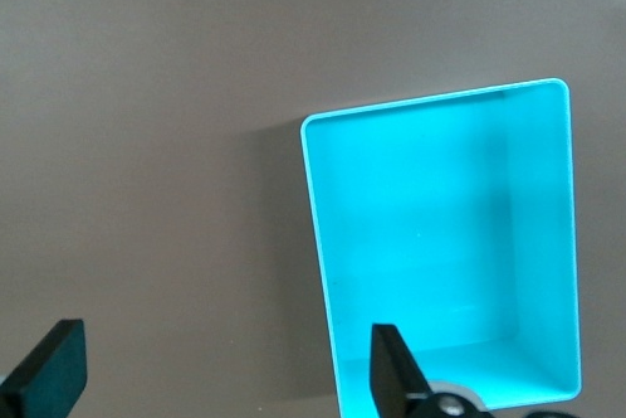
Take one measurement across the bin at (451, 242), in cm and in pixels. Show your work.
Real span ~ 31.6 cm
Edge pixels: (432, 97), (473, 392)
Span in pixels = sqrt((473 - 432)**2 + (392 - 97)**2) = 298 px
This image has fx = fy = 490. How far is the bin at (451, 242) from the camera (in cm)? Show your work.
Distance = focal length * real span / span in pixels = 490 * 31.6 / 298 = 52.0 cm
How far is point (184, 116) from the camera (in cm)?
53.4
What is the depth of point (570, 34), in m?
0.517
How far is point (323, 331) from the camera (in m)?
0.576
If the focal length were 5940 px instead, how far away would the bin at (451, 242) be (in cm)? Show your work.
Distance = focal length * real span / span in pixels = 5940 * 31.6 / 298 = 629.9 cm
